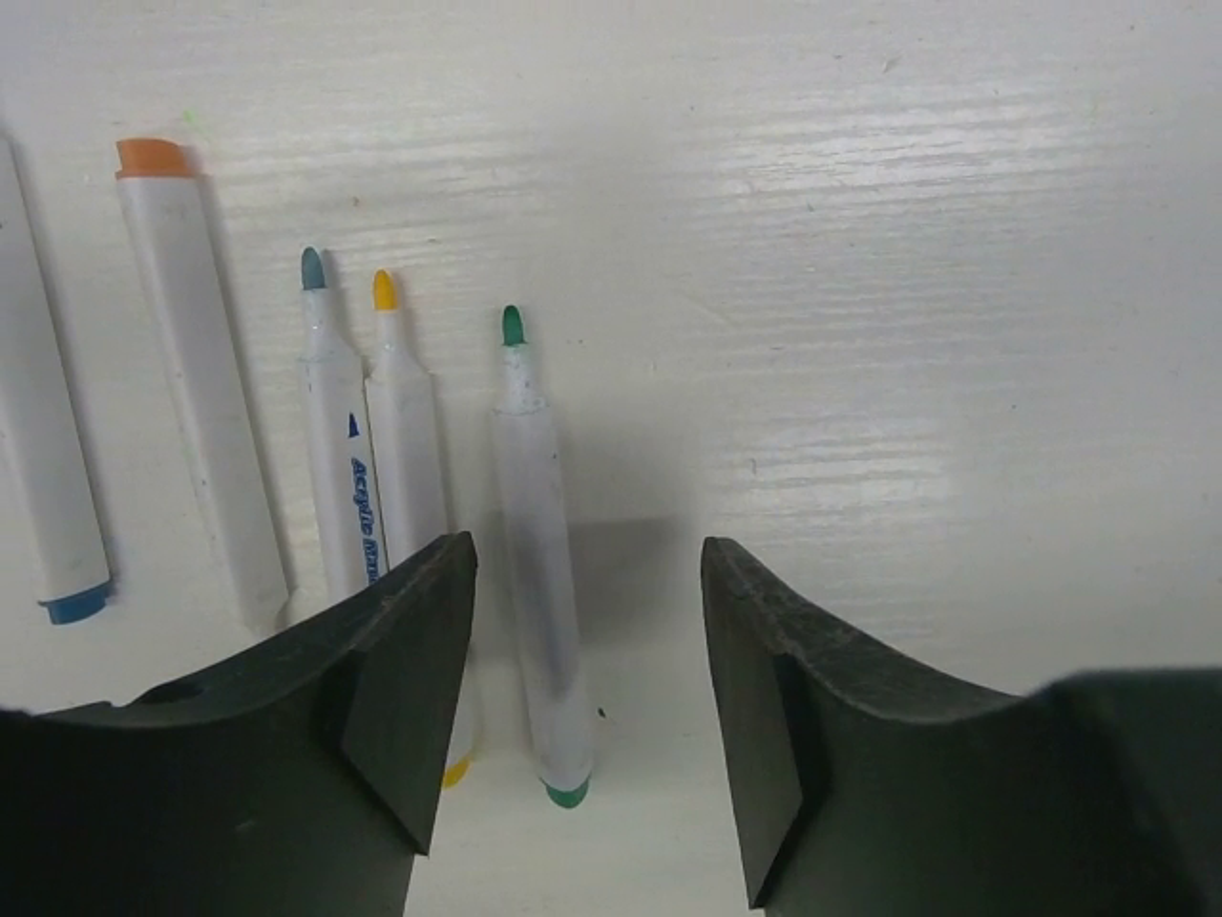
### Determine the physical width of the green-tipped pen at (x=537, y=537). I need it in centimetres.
1.3 cm

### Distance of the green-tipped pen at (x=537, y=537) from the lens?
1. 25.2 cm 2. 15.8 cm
2. 15.8 cm

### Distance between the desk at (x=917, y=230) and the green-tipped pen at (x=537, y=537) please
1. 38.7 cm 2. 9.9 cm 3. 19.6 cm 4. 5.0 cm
2. 9.9 cm

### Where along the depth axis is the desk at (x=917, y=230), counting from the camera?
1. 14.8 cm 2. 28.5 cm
1. 14.8 cm

